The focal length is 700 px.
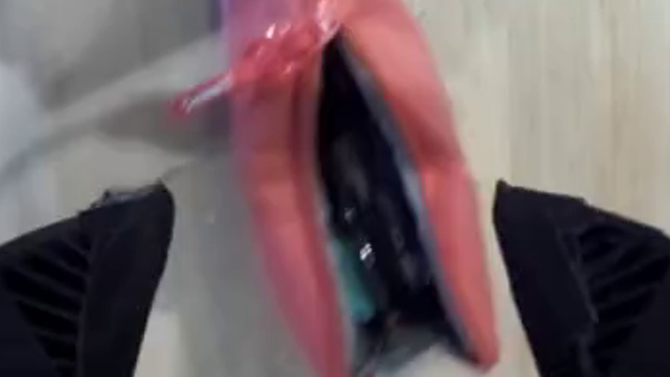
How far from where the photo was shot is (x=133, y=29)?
331mm

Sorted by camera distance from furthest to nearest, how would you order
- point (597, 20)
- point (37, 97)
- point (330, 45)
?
point (597, 20)
point (37, 97)
point (330, 45)

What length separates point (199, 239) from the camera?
35.1 cm

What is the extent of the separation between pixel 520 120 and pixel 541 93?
1.8 centimetres

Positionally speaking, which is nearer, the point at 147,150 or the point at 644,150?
the point at 147,150

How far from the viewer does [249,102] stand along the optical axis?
27.9 centimetres

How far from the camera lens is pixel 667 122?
0.378m

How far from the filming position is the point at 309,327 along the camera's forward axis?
287 mm

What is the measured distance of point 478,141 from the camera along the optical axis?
36.4 centimetres

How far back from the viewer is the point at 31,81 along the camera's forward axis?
12.91 inches

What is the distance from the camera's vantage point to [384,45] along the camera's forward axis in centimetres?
28.2

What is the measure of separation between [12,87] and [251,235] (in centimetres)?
13.3

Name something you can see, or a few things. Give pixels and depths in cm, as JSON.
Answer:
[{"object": "open pouch", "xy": [341, 189], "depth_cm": 32.1}]

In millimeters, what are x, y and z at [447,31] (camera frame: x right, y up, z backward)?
(57, 79, -353)

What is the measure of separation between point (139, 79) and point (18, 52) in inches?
2.21

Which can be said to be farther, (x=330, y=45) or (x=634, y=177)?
(x=634, y=177)

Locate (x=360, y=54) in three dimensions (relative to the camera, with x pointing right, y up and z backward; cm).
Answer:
(1.0, 5.3, -27.6)

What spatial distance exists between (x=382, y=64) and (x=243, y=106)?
0.191 feet
